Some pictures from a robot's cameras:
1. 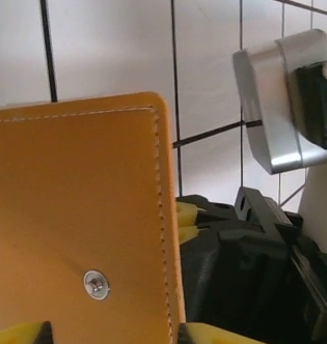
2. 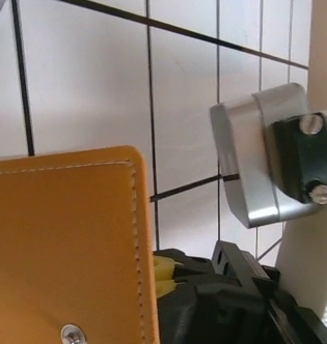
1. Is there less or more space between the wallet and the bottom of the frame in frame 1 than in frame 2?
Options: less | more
more
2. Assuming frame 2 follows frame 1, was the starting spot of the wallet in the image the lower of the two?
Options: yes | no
no
